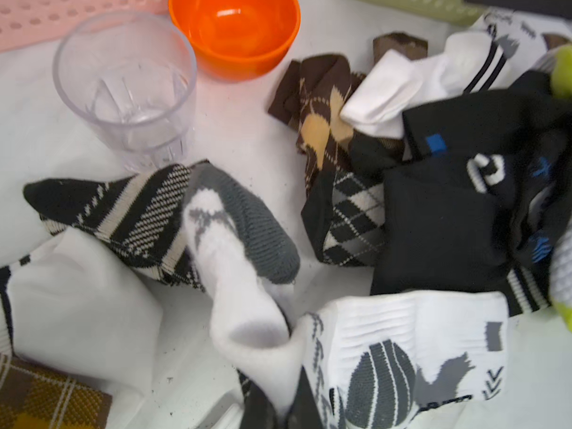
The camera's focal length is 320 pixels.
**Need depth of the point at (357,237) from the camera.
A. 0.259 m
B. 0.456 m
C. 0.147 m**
A. 0.259 m

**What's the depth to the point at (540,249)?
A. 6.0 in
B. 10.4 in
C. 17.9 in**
B. 10.4 in

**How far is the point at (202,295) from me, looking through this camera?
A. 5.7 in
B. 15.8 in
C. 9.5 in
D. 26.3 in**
C. 9.5 in

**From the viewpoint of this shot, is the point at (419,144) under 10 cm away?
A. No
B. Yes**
A. No

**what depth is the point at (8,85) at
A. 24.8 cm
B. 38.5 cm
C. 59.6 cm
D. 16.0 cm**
A. 24.8 cm

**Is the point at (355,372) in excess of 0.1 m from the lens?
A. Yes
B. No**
A. Yes

